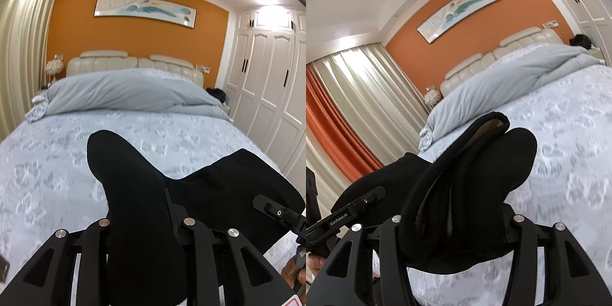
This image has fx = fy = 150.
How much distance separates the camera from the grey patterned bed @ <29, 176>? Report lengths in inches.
around 14.7 inches
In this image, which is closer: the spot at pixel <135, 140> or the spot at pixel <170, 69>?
the spot at pixel <135, 140>
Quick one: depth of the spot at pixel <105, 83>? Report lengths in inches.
around 32.9 inches
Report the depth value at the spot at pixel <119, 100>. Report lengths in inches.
around 35.8 inches
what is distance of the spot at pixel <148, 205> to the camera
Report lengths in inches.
around 3.4 inches
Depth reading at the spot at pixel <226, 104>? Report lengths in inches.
around 81.4 inches
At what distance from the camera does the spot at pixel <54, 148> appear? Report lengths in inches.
around 20.8 inches
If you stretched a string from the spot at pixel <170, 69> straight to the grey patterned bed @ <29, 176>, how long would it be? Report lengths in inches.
around 72.0 inches
